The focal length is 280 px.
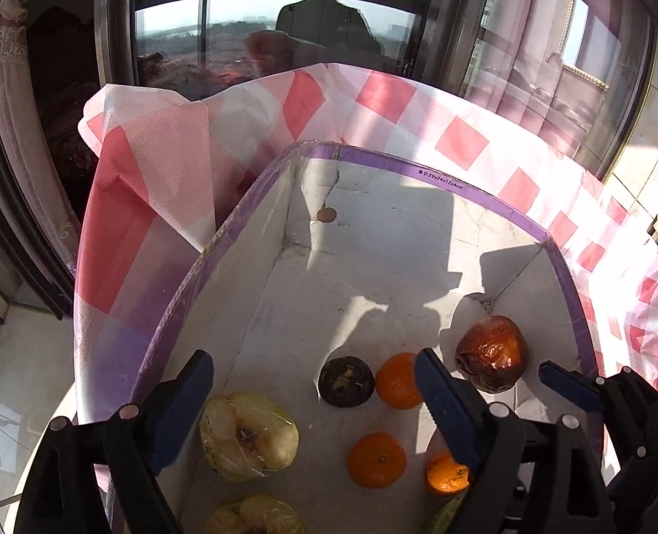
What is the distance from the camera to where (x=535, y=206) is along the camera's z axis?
32.4 centimetres

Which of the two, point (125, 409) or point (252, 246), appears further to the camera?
point (252, 246)

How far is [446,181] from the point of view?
0.212m

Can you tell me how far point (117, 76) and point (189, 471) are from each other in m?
0.537

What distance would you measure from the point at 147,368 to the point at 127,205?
6.4 cm

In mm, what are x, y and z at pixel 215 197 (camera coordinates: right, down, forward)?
(-61, -39, 142)

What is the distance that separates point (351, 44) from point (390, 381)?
47.4 centimetres

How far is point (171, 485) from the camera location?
110 millimetres

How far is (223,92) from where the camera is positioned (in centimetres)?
12.7

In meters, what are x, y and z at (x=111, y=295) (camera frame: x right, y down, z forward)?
(-0.085, 0.010, 0.086)

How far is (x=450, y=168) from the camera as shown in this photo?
0.329 metres

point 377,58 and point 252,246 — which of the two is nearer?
point 252,246

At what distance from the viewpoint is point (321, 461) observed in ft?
0.554

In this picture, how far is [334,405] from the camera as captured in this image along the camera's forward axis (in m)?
0.192

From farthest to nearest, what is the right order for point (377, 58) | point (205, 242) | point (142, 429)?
1. point (377, 58)
2. point (205, 242)
3. point (142, 429)

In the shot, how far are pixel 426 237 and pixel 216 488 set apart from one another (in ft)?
0.894

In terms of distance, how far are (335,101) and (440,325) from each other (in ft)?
0.820

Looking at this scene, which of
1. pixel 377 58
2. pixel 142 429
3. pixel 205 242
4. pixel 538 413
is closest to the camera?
pixel 142 429

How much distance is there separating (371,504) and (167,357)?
6.88 inches

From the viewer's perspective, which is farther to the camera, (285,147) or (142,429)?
(285,147)

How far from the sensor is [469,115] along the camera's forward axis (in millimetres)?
279

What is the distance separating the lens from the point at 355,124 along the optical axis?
0.980ft

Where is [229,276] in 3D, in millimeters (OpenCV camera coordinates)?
(-59, 5, 159)
